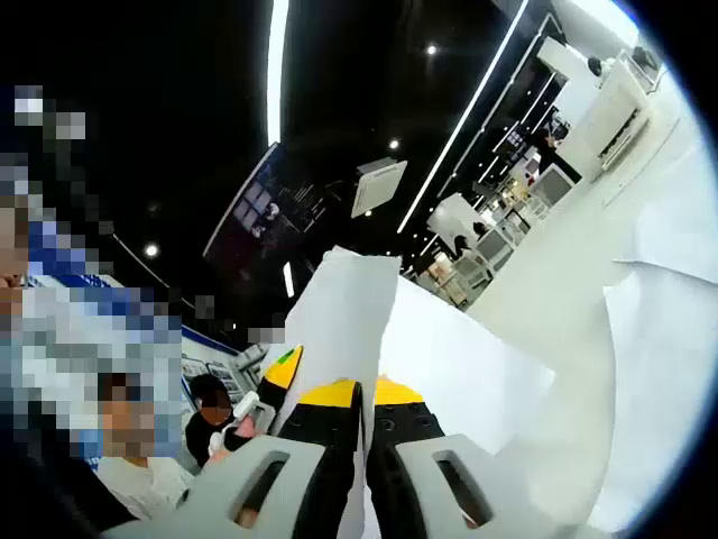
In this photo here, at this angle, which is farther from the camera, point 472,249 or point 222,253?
point 472,249

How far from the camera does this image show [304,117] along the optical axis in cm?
206.2

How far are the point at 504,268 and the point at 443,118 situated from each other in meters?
3.771

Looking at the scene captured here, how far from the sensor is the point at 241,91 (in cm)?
144.7

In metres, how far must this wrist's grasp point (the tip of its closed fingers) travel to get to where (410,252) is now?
6.275

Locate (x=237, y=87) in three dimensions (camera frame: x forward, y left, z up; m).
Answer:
(1.383, 1.076, 1.642)

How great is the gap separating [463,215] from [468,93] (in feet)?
12.692

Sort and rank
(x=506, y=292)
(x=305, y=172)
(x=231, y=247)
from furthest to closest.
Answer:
(x=231, y=247)
(x=305, y=172)
(x=506, y=292)

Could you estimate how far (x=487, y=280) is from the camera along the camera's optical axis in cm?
315.3

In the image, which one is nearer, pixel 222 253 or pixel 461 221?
pixel 222 253

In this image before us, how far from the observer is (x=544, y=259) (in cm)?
37.4

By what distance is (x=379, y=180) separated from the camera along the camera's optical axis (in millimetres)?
3296

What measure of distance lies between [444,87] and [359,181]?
2067 mm

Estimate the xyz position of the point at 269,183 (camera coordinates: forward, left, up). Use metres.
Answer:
(0.765, 0.322, 0.322)

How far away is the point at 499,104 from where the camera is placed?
3472mm

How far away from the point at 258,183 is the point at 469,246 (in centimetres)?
326.1

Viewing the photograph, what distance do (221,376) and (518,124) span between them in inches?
217.13

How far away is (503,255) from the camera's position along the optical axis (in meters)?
2.580

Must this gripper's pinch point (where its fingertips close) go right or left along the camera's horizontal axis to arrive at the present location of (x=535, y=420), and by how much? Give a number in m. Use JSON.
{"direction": "right", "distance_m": 0.108}

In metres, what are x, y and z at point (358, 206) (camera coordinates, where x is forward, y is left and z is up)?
(3.610, 0.013, 1.053)

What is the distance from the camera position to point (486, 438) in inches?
4.95

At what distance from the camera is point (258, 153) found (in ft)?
6.992

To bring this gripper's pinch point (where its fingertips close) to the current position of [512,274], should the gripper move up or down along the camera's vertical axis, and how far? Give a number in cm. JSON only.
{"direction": "up", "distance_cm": 5.2}

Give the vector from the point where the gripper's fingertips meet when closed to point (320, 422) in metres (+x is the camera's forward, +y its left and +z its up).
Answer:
(-0.056, 0.025, 0.002)

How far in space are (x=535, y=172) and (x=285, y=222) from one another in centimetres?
306.5

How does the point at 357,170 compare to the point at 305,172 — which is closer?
the point at 305,172

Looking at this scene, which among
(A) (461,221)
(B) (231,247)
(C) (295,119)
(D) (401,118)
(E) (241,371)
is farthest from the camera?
(A) (461,221)
